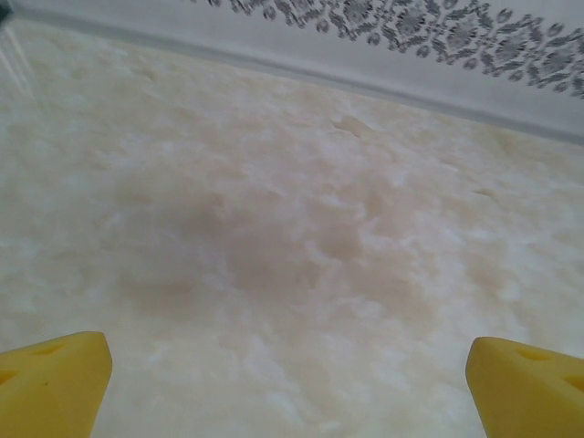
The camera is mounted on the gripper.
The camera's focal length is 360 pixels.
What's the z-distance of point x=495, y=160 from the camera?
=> 15.6 inches.
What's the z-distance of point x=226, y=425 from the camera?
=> 8.4 inches.
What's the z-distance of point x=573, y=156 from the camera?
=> 16.9 inches.
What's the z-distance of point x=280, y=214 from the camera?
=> 11.9 inches.
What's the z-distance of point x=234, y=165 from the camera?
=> 12.6 inches.
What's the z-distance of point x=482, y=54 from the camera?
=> 15.8 inches.
